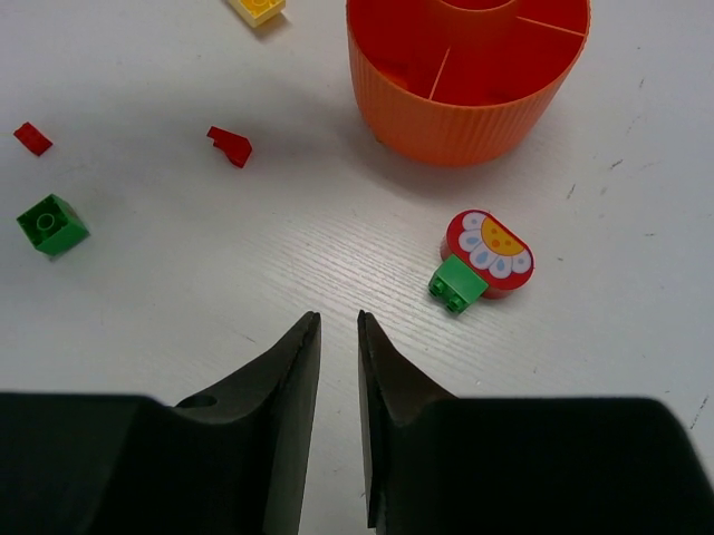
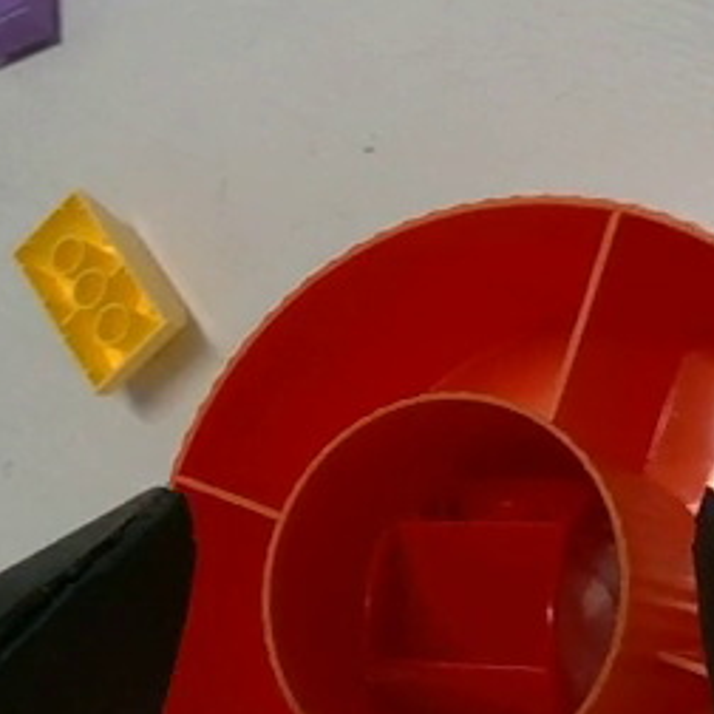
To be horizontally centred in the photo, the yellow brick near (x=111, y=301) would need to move right.
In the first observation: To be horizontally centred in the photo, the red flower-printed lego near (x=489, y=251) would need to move left.
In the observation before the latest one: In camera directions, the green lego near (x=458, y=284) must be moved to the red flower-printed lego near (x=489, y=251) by 21 millimetres to the right, 22 millimetres up and 5 millimetres forward.
